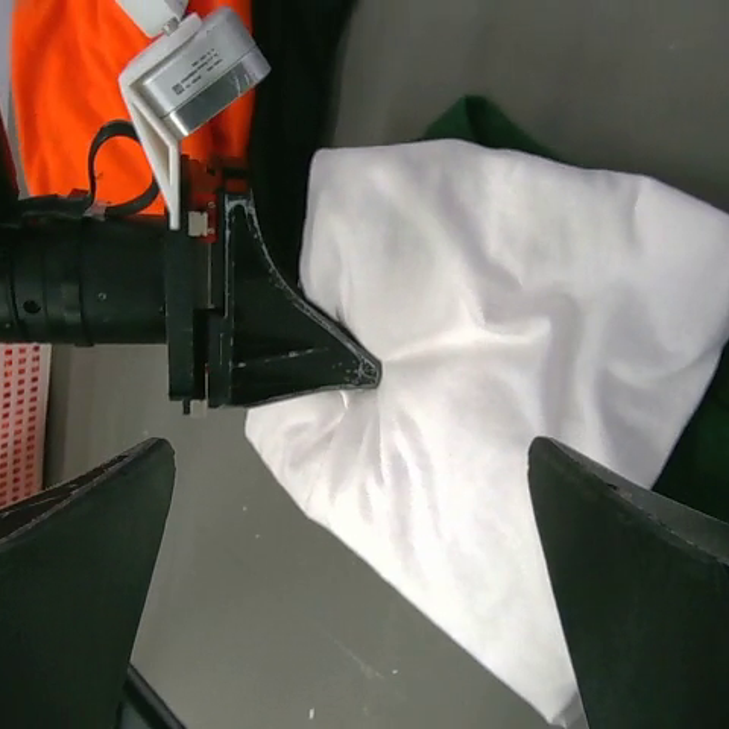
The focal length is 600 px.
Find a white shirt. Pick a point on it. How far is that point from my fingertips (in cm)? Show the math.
Where the fingertips would meet: pixel (349, 450), depth ≈ 14.9 cm
White shirt: pixel (518, 334), depth ≈ 23.7 cm
Ahead = object depth - fingertip depth = 23.7 - 14.9 = 8.8 cm
Right of the fingertips ≈ 6.5 cm
Down from the fingertips ≈ -3.4 cm
Distance = sqrt(ahead^2 + right^2 + down^2) = sqrt(8.8^2 + 6.5^2 + (-3.4)^2) = 11.5 cm
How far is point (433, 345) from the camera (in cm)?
25.8
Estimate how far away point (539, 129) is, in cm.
27.2
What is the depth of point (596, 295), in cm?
22.7
